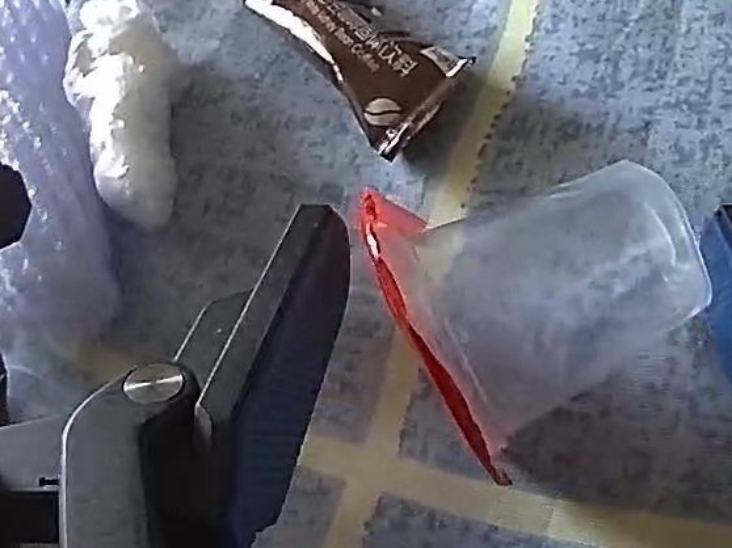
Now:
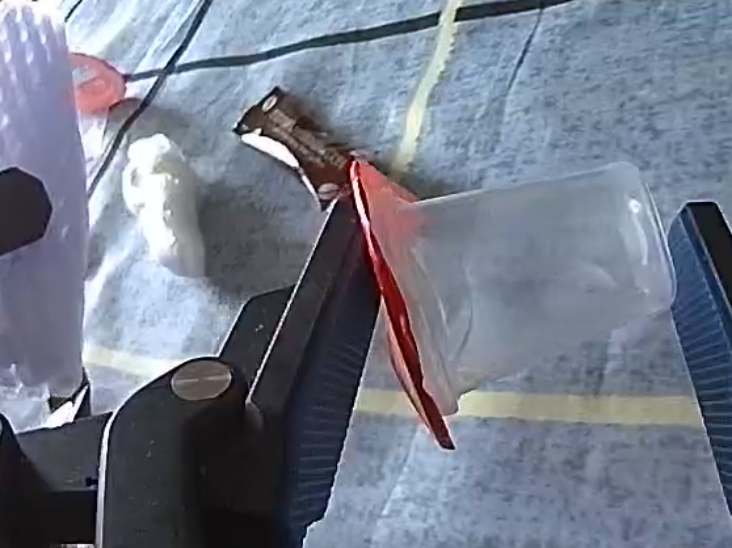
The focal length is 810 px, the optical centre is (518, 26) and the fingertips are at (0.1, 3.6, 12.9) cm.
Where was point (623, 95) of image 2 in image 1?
out of view
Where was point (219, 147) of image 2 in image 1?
[211, 11]
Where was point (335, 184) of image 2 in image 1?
[390, 105]
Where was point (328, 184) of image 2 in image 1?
[383, 100]
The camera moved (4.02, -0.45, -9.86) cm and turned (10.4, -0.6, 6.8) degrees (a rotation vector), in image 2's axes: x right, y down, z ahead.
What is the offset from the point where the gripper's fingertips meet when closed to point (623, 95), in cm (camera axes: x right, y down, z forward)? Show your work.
Match in image 1: out of view, so can't triangulate
Depth ≈ 24.3 cm
Right of the camera = (x - centre x) × depth / focal length = (623 - 518) × 24.3 / 810 = 3.1 cm
Down from the camera = (y - centre y) × depth / focal length = (95 - 26) × 24.3 / 810 = 2.1 cm
From the fingertips = (right, down, depth) - fingertips = (3.1, 2.1, 24.3) - (0.1, 3.6, 12.9) = (3.0, -1.5, 11.4) cm
Is that point where the fingertips would close? no
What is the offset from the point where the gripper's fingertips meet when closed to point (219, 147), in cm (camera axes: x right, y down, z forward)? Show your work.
Match in image 1: (211, 11)
Lens distortion: too large to triangulate
Depth ≈ 30.9 cm
Right of the camera ≈ -12.1 cm
Down from the camera ≈ 4.9 cm
From the fingertips = (right, down, depth) - fingertips = (-12.1, 4.9, 30.9) - (0.1, 3.6, 12.9) = (-12.2, 1.3, 18.0) cm
Is that point where the fingertips would close? no
